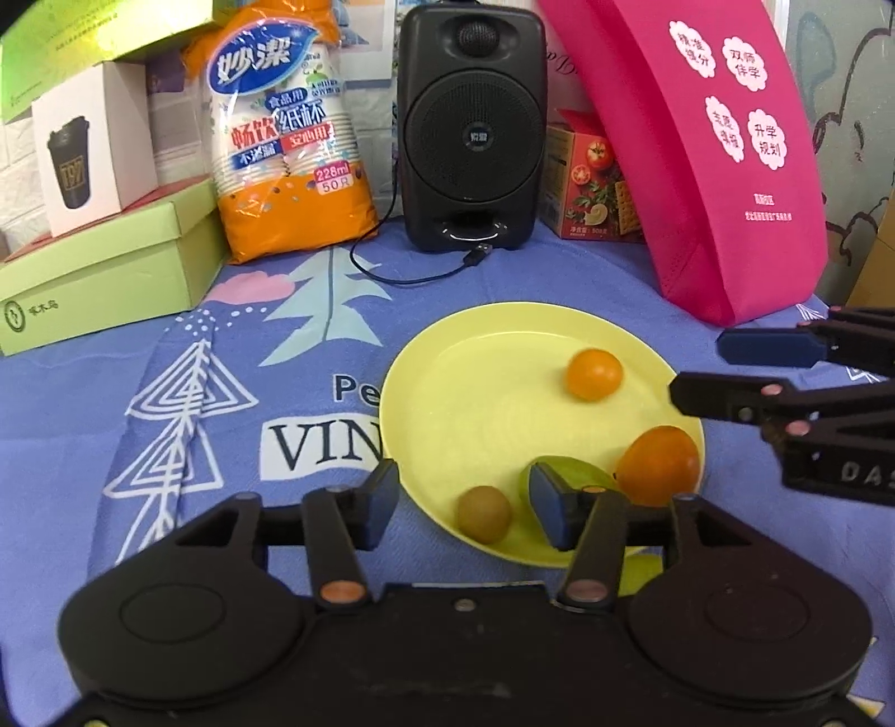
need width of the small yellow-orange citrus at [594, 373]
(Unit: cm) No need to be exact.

3 cm

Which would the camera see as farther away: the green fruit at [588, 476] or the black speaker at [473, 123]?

the black speaker

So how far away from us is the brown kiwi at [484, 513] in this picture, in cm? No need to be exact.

17 cm

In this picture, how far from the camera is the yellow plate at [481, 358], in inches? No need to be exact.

10 in

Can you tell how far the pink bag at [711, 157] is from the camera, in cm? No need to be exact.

27 cm

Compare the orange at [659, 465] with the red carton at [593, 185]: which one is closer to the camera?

the orange

